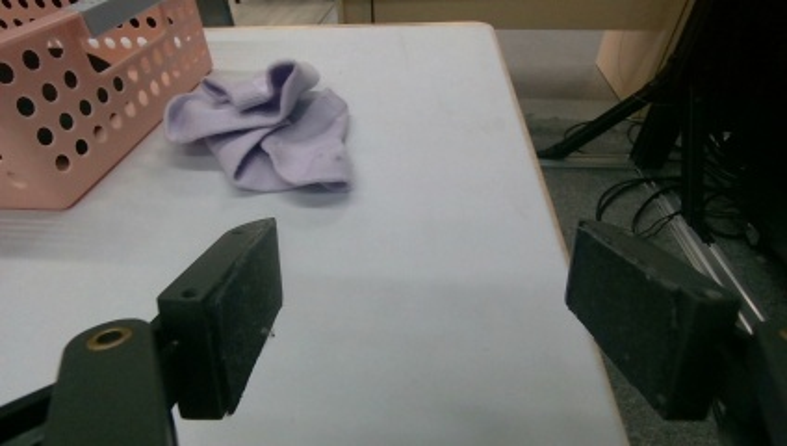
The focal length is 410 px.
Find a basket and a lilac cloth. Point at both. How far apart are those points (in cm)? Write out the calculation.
Basket: at (116, 82), depth ≈ 23.8 cm
Lilac cloth: at (270, 125), depth ≈ 22.8 cm
Difference in the image plane ≈ 9.9 cm
Depth difference = 23.8 − 22.8 = 1.0 cm
Straight-line distance = √(difference in the image plane² + depth difference²) = √(9.9² + 1.0²) = 10.0 cm
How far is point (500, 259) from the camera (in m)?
0.174
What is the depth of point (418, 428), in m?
0.125
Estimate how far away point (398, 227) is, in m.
0.192
